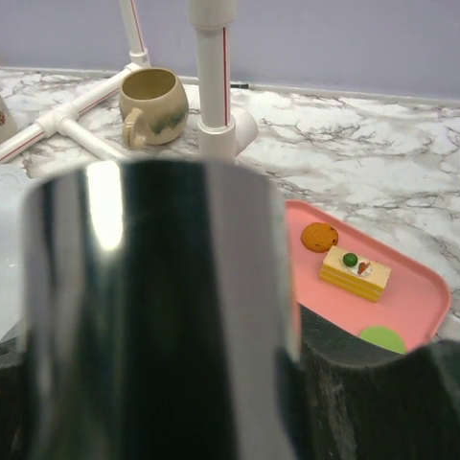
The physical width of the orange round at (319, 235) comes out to 4 cm.
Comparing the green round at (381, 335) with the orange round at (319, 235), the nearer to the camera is the green round.
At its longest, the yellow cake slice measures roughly 6 cm.
